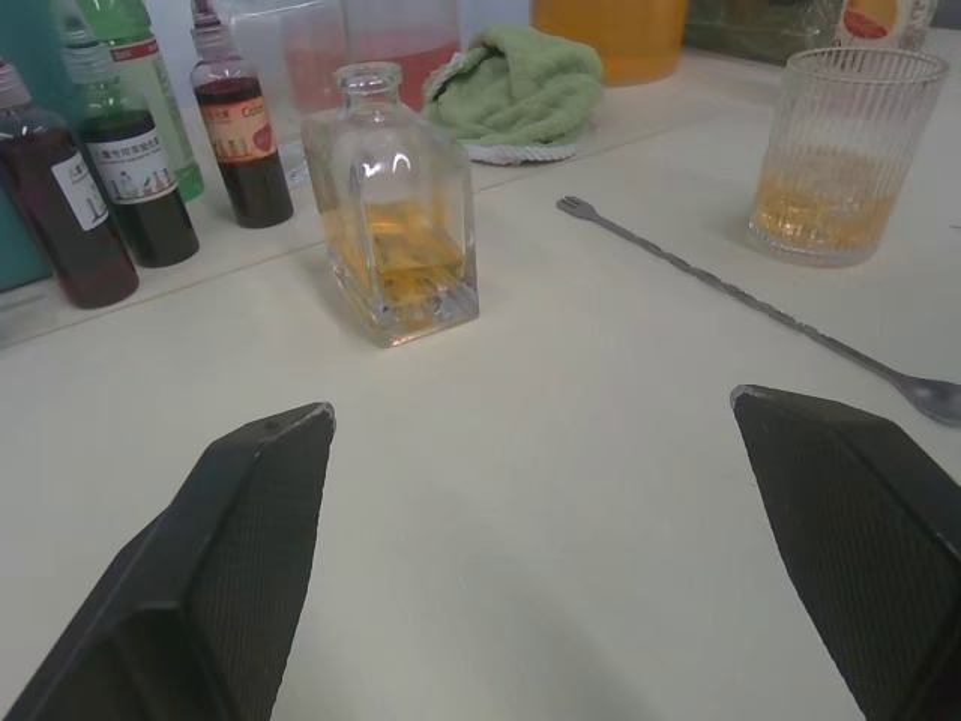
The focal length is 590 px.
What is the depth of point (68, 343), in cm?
30.1
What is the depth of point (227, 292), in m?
0.337
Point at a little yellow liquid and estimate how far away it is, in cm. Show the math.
Position in the image: (397, 256)
Opposite edges: (386, 204), (415, 334)
Size in the image = √((415 − 386)² + (334 − 204)²) = 133 px
Physical size ≈ 6.2 cm
Distance from the camera = focal length × physical size ÷ size in the image = 590 × 6.2 ÷ 133 = 27.5 cm
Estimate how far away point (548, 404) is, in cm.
24.5
